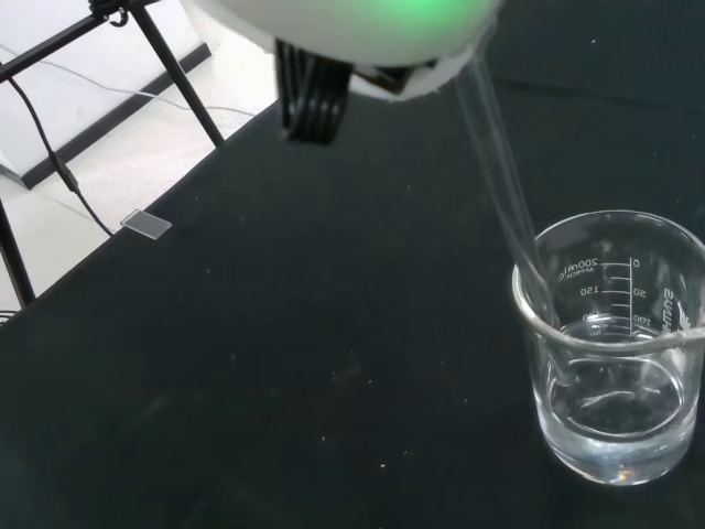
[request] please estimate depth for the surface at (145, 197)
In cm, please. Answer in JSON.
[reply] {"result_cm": 193.0}
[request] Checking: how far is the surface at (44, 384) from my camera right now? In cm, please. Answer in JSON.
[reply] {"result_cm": 42.2}
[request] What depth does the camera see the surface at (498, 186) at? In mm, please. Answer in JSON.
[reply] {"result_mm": 432}
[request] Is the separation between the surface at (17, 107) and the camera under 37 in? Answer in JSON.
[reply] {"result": false}
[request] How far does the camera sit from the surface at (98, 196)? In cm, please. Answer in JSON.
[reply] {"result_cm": 200.8}
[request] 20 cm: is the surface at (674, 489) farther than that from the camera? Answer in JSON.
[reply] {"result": true}
